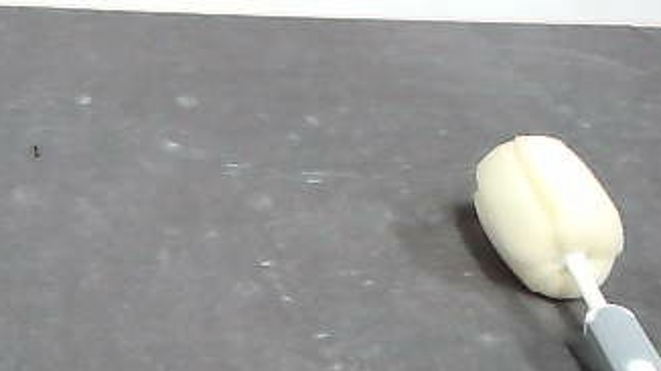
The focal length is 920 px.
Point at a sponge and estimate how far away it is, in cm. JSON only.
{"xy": [546, 207], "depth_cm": 39.8}
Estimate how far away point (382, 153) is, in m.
0.54
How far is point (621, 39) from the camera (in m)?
0.77
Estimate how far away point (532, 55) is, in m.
0.71
